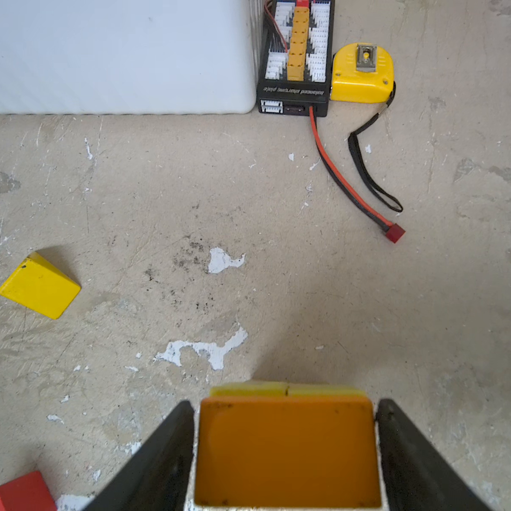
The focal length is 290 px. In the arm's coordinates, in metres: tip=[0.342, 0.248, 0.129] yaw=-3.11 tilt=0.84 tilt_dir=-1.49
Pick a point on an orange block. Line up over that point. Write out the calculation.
Orange block: pixel (288, 452)
Spot straight below the gripper: (281, 417)
Error right in the picture ~ 0.003 m
Error up in the picture ~ -0.008 m
Picture right, in the arm's axes = (cos(yaw), sin(yaw)) = (cos(-3.11), sin(-3.11)) = (-1.000, -0.032)
Picture up, in the arm's axes = (-sin(yaw), cos(yaw)) = (0.032, -1.000)
Move = error right * picture right + error up * picture up = 0.003 * (-1.000, -0.032) + (-0.008) * (0.032, -1.000) = (-0.003, 0.008) m
New position = tip + move = (0.342, 0.248) + (-0.003, 0.008) = (0.339, 0.256) m
Length of the move = sqrt((-0.003)**2 + 0.008**2) = 0.009 m
Lined up already (within 0.02 m)? 0.009 < 0.02, so yes
